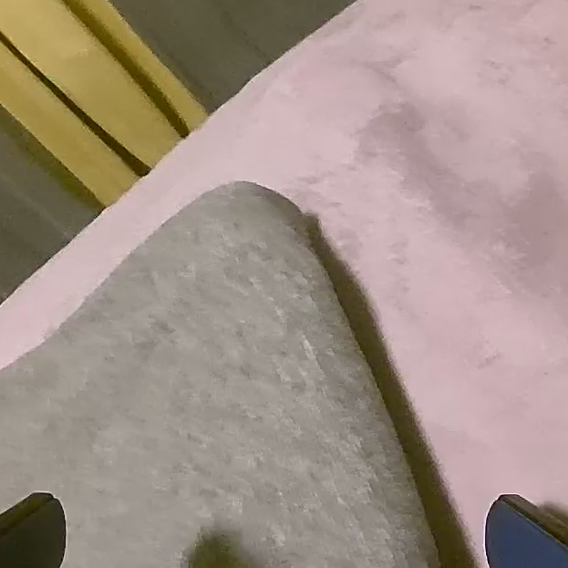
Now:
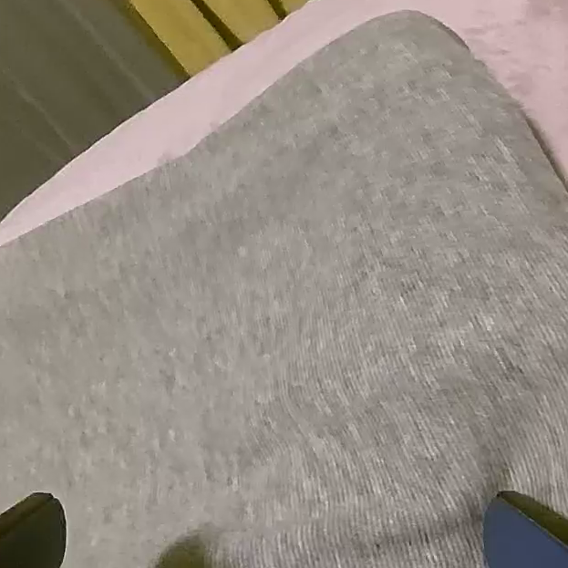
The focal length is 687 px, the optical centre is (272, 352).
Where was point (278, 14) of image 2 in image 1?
[175, 133]
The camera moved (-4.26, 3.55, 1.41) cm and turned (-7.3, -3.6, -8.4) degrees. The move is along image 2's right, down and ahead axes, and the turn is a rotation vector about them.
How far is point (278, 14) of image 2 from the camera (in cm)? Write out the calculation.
Match in image 1: (175, 133)
Lens distortion: too large to triangulate
Depth ≈ 109.0 cm
